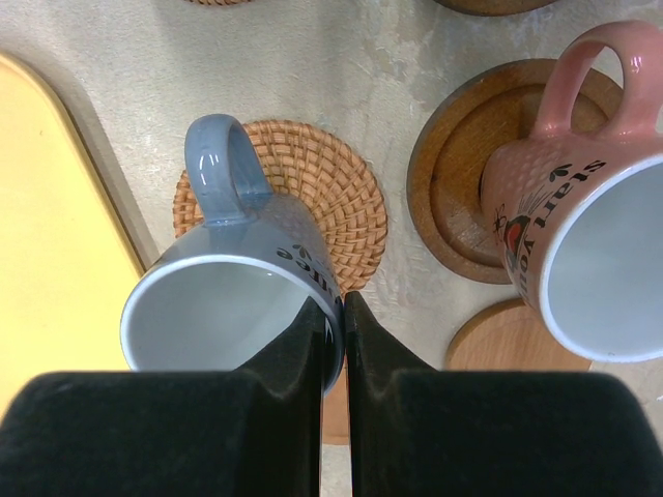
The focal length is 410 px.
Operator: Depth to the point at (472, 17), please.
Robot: 17.0cm
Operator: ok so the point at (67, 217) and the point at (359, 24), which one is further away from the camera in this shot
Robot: the point at (67, 217)
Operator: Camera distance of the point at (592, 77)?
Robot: 17.3cm
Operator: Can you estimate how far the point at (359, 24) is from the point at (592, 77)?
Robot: 10.2cm
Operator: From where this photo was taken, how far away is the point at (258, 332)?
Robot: 16.5cm
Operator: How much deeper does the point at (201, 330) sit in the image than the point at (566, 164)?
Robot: 2.9cm
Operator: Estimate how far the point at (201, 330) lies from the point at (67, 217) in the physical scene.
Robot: 11.0cm
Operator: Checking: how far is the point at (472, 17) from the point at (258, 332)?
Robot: 16.0cm
